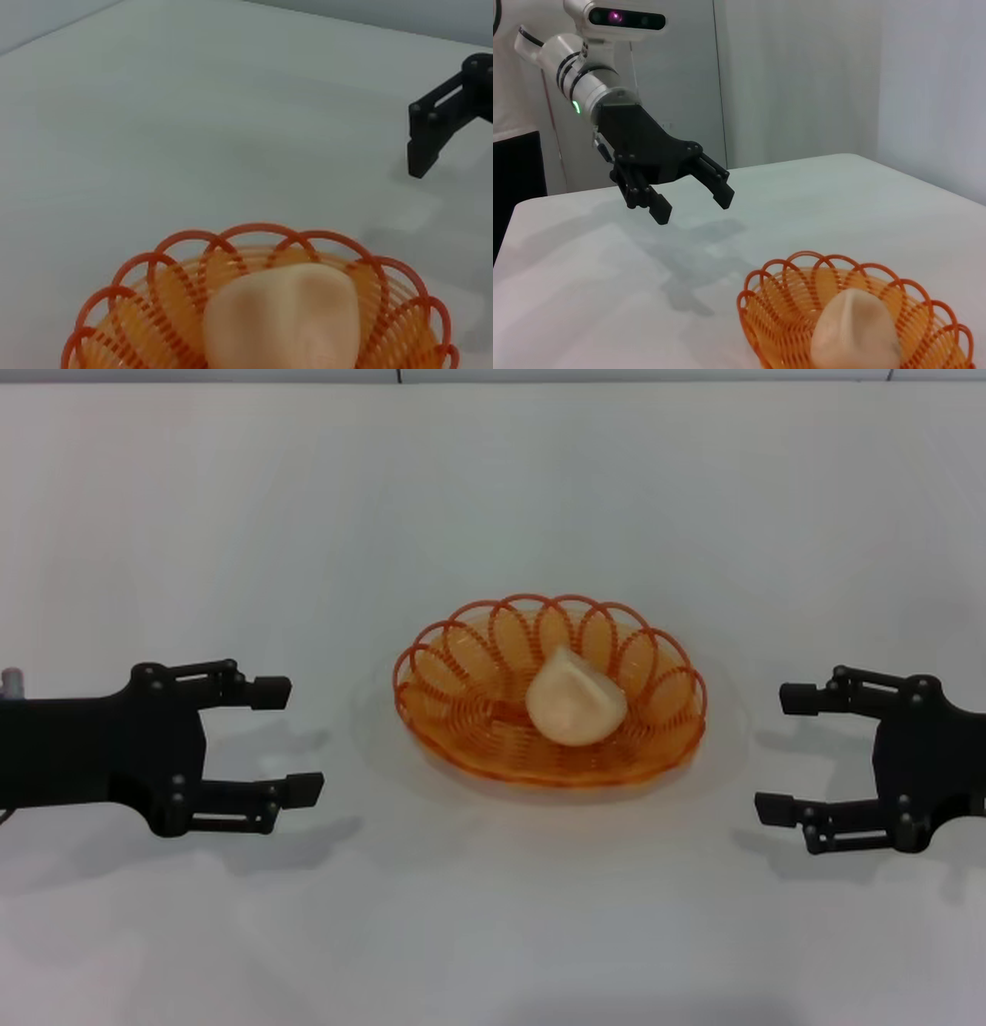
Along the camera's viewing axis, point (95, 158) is 55.3 cm out.
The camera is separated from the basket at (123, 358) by 33.3 cm.
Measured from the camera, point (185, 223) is 49.5 cm away.
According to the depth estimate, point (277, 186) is 55.3 cm from the camera.
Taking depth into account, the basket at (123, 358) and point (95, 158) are 24.0 cm apart.
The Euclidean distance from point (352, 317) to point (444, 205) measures 23.6 cm.
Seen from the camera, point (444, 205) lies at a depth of 56.3 cm.
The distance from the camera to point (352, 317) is 34.5 cm.
